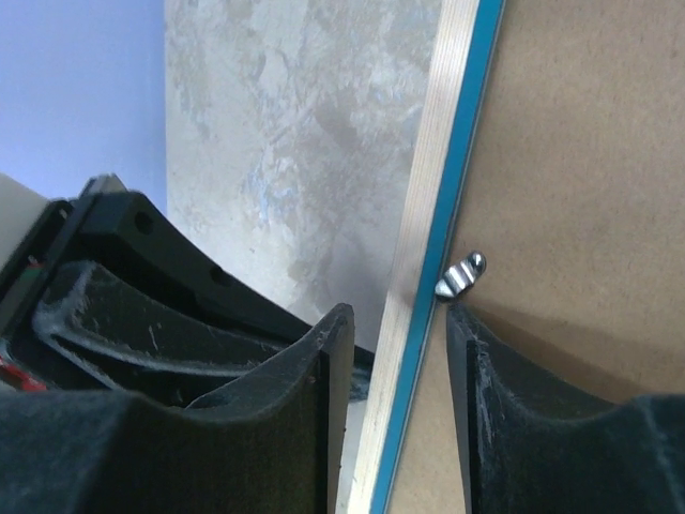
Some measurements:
Tell me the distance between the camera and the brown backing board at (653, 220).
A) 16 cm B) 7 cm C) 11 cm D) 5 cm
C) 11 cm
Find the left/right offset of the brown backing board at (653, 220) relative to the tips of the gripper.
A) right by 6 cm B) left by 6 cm
A) right by 6 cm
